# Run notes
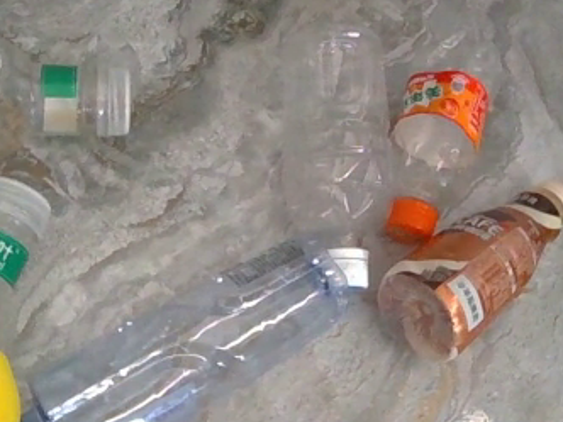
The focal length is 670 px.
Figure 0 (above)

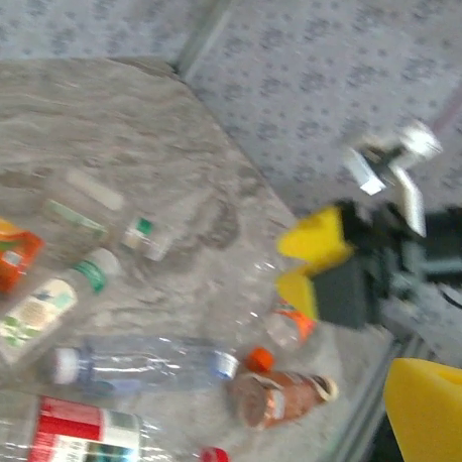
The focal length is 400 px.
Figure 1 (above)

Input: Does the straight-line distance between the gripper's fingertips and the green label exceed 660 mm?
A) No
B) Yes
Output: A
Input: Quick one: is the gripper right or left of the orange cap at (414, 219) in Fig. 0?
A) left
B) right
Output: A
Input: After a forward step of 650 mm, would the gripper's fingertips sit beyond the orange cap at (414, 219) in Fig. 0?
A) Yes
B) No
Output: A
